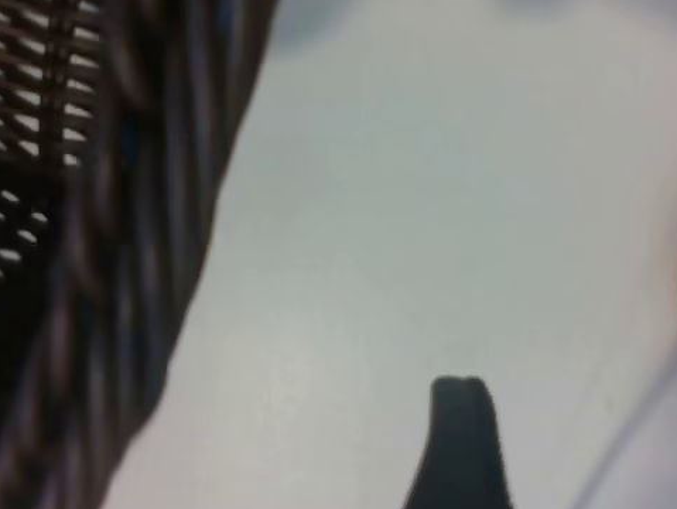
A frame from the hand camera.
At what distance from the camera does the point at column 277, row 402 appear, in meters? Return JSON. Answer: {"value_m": 0.270}
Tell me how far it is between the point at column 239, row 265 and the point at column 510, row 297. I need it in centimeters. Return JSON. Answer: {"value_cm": 9.9}
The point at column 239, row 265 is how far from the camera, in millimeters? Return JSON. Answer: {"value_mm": 266}
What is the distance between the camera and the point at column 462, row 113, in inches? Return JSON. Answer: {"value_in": 10.0}
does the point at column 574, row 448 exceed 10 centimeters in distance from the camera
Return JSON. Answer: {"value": true}
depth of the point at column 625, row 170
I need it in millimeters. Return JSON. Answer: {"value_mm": 253}
